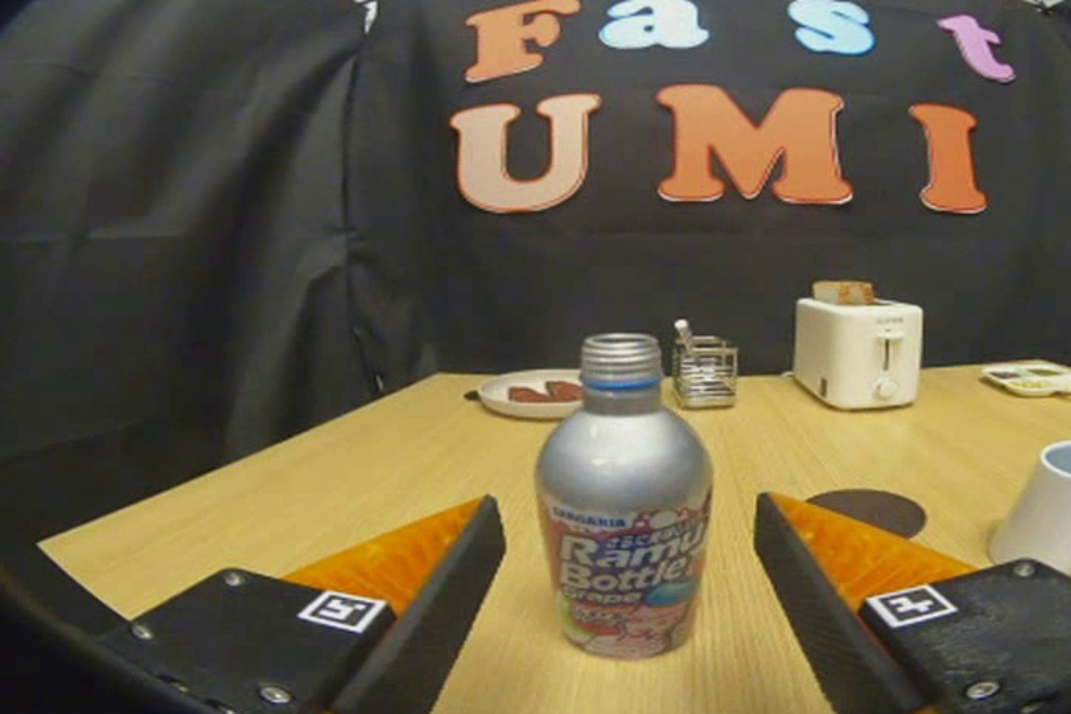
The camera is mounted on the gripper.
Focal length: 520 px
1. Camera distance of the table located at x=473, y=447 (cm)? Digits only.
58.2
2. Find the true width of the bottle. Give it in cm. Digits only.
6.8
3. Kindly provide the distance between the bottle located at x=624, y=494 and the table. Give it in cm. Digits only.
44.7
